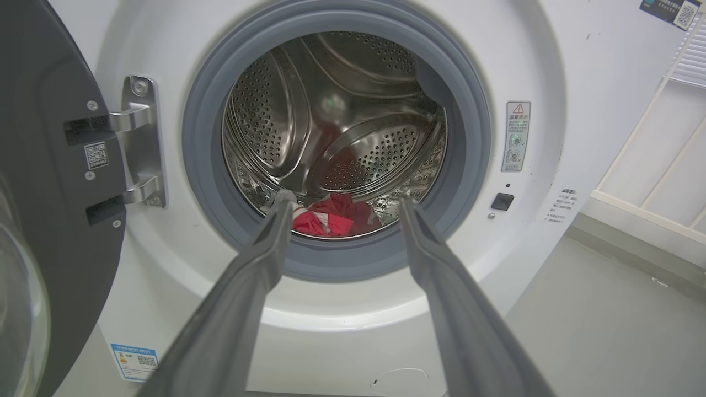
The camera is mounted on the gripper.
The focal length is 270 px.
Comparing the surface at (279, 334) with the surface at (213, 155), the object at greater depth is the surface at (279, 334).
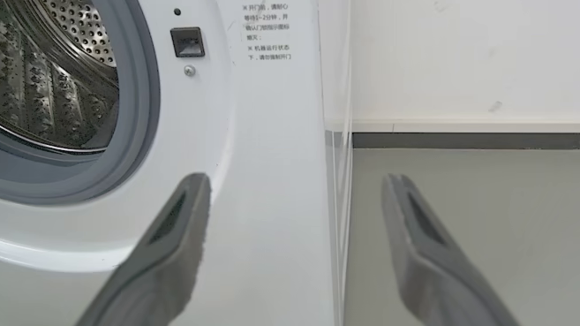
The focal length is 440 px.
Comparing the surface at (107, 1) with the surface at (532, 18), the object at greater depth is the surface at (532, 18).
